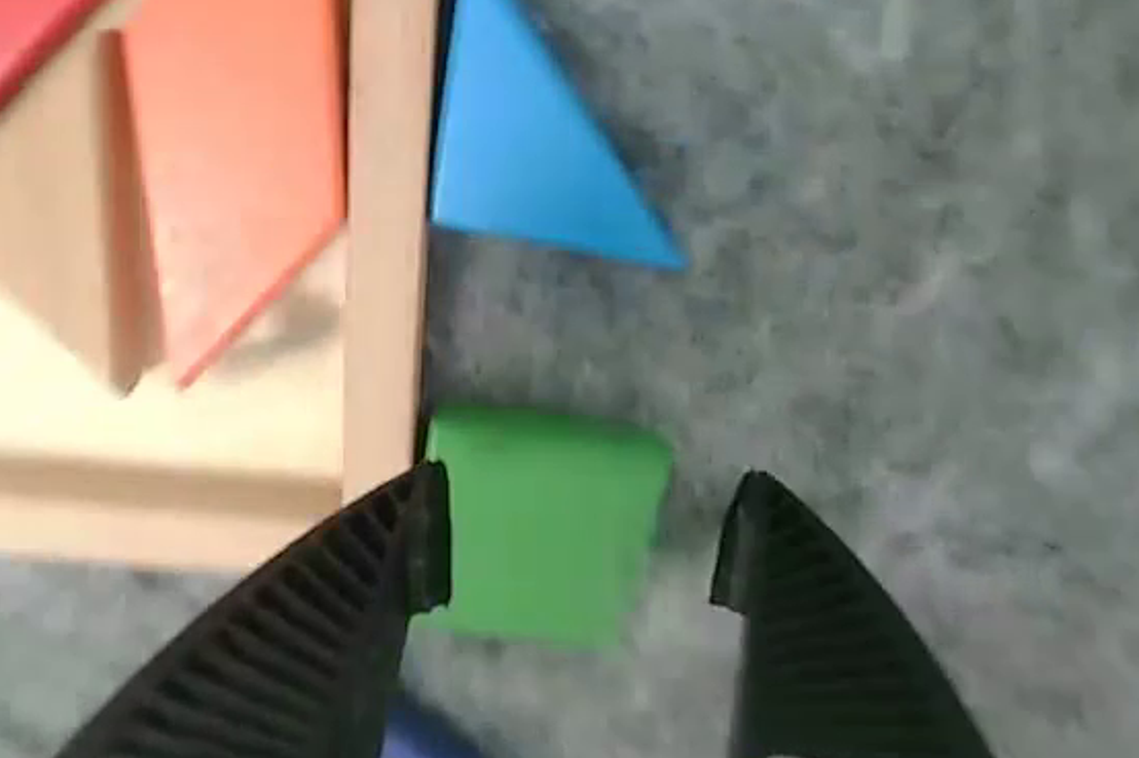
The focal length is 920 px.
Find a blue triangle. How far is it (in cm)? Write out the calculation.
Location: (525, 157)
Opposite edges: (433, 195), (581, 99)
Apparent span = sqrt((581 - 433)**2 + (195 - 99)**2) = 176 px
True span ~ 2.3 cm
Distance from the camera = focal length * true span / apparent span = 920 * 2.3 / 176 = 12.0 cm
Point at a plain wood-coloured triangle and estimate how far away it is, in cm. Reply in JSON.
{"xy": [31, 247], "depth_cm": 12.9}
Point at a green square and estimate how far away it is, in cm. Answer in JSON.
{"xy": [545, 524], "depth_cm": 13.9}
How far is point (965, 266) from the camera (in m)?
0.132
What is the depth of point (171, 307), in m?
0.131
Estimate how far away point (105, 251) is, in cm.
12.8
